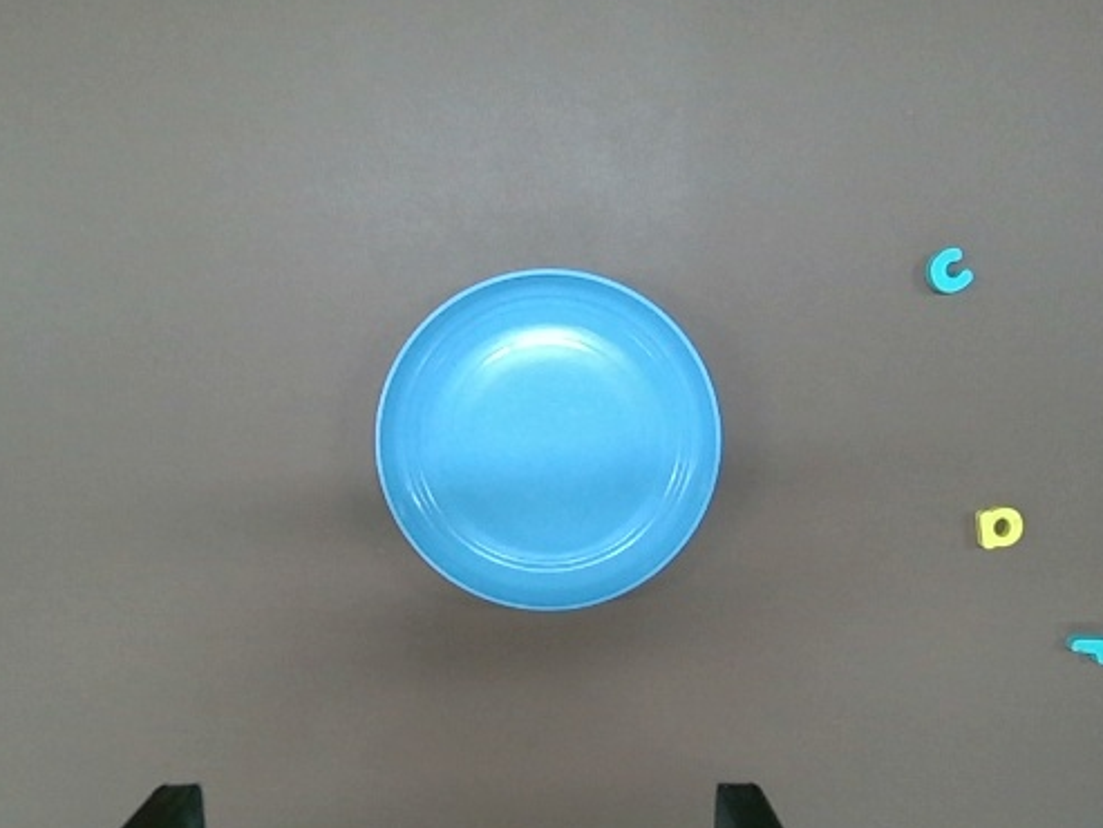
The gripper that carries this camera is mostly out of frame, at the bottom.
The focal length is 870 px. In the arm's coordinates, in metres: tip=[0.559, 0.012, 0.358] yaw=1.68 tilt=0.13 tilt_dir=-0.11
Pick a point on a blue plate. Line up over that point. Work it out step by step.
Blue plate: pixel (547, 439)
Going straight down, the gripper lands at: (515, 450)
Offset right in the picture ≈ 0.019 m
Offset up in the picture ≈ 0.006 m
Picture right, in the arm's axes = (cos(yaw), sin(yaw)) = (cos(1.68), sin(1.68)) = (-0.109, 0.994)
Picture up, in the arm's axes = (-sin(yaw), cos(yaw)) = (-0.994, -0.109)
Move = offset right · picture right + offset up · picture up = 0.019 · (-0.109, 0.994) + 0.006 · (-0.994, -0.109) = (-0.008, 0.018) m
New position = tip + move = (0.559, 0.012) + (-0.008, 0.018) = (0.551, 0.030) m
Distance to move = √((-0.008)² + 0.018²) = 0.01970 m
Lined up to begin with (within 0.02 m)? 0.01970 < 0.02, so yes
